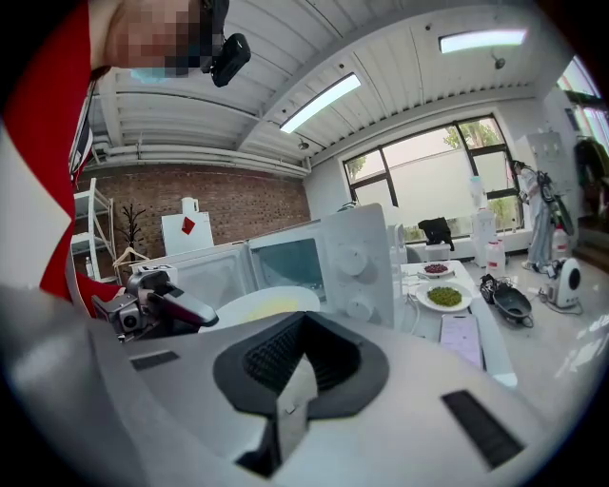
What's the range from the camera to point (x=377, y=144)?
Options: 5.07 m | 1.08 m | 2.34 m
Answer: 2.34 m
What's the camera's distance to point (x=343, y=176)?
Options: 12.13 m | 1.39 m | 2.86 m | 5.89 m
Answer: 2.86 m
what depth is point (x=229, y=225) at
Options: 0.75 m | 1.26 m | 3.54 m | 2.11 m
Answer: 2.11 m
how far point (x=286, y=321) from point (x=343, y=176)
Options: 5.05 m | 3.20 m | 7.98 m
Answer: 3.20 m
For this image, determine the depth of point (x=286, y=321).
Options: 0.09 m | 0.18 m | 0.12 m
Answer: 0.09 m
